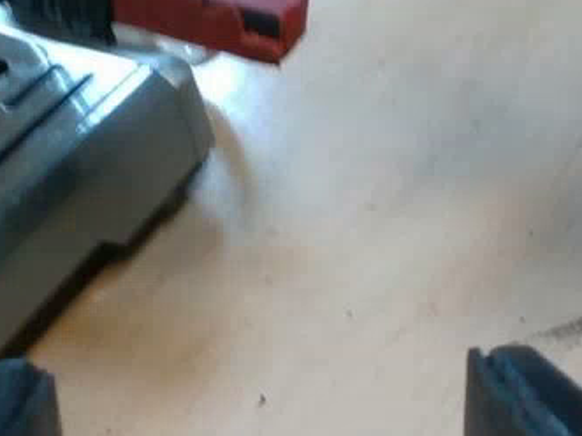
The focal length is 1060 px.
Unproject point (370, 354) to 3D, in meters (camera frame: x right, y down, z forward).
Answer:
(0.027, 0.047, 0.369)

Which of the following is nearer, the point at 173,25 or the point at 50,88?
the point at 173,25

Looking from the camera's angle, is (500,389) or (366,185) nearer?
(500,389)

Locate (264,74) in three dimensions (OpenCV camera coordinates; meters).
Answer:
(-0.012, -0.068, 0.503)

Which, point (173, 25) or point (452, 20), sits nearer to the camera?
point (173, 25)

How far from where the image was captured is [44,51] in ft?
1.338

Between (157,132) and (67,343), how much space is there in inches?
3.30

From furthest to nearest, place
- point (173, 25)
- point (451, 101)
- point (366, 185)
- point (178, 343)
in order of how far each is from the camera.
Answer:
1. point (451, 101)
2. point (366, 185)
3. point (178, 343)
4. point (173, 25)

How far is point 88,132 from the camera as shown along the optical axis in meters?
0.368

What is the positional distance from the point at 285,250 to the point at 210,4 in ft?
0.550

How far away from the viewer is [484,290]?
0.394m

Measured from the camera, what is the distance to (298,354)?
1.209ft

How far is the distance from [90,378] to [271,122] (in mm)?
162

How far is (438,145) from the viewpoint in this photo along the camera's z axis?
1.516 feet

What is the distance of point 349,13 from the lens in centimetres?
54.7

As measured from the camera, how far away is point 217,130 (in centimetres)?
46.8

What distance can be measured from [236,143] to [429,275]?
111 millimetres

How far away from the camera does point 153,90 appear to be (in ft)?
1.289

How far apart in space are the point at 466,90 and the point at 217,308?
0.178 meters

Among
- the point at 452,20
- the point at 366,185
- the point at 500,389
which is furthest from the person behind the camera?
the point at 452,20

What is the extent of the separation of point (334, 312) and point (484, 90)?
6.31 inches

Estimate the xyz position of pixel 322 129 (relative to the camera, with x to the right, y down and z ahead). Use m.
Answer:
(0.014, -0.039, 0.470)

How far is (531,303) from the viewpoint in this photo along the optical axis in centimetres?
38.9
